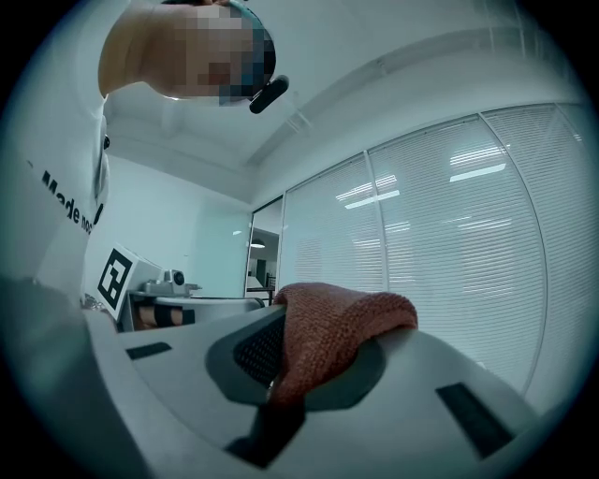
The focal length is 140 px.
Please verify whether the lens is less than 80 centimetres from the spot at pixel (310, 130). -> No.
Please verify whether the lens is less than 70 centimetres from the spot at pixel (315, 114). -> No.
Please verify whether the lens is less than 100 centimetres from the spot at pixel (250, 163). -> No.
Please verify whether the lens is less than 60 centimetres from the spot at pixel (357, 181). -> No.
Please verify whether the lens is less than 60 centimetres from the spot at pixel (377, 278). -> No.
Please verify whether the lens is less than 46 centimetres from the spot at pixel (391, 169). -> No.
